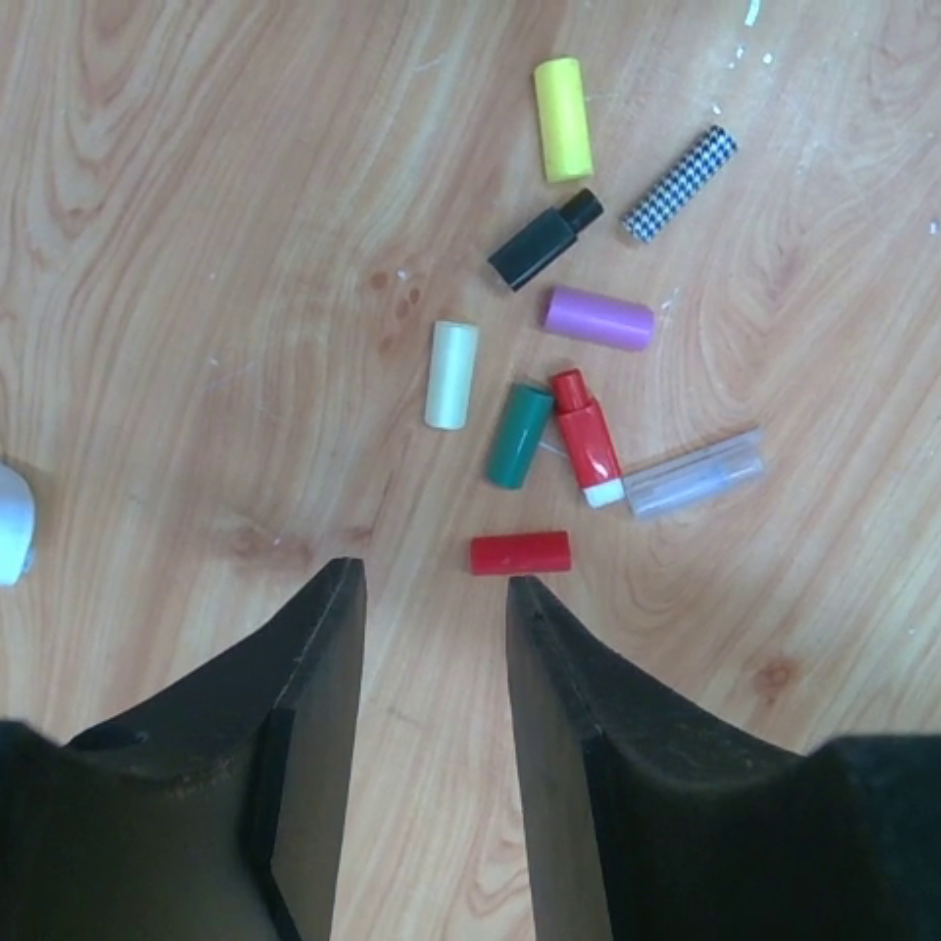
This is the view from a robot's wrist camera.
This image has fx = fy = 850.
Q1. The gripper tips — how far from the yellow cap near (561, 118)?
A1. approximately 0.144 meters

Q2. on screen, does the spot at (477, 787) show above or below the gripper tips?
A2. below

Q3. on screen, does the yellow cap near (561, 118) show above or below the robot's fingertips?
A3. above

